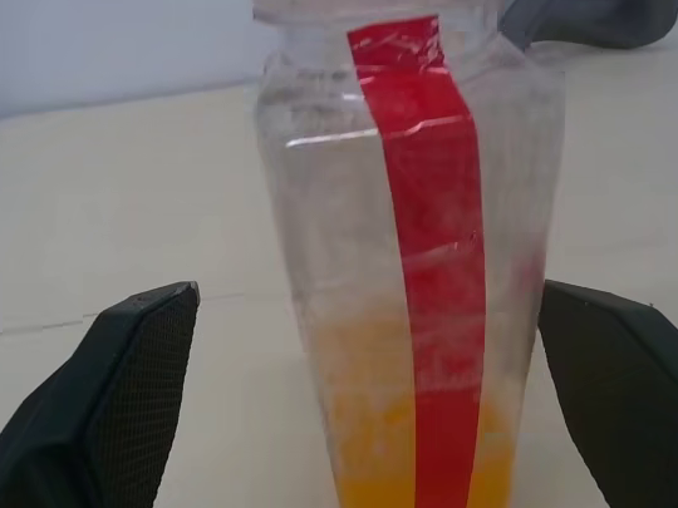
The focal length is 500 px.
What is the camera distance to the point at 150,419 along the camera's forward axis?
0.237 ft

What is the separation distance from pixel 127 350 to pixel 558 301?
0.07 metres

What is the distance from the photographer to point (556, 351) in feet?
0.29

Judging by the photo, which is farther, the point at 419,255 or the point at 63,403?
the point at 419,255

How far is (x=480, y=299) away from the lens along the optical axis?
85 mm

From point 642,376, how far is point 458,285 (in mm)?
29

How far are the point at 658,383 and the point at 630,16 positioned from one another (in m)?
0.50

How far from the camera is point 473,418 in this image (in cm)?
9.1

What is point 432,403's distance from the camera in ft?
0.28

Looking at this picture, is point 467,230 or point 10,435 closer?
point 10,435

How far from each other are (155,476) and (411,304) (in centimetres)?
4.8

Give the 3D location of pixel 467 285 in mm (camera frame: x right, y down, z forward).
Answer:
(21, 5, 84)

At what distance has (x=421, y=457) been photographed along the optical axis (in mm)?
95

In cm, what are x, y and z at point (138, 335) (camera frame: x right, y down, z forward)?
(-2.9, 1.2, 7.0)

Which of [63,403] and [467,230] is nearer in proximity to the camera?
[63,403]

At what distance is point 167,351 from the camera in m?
0.08

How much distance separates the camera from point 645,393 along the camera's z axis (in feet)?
0.22
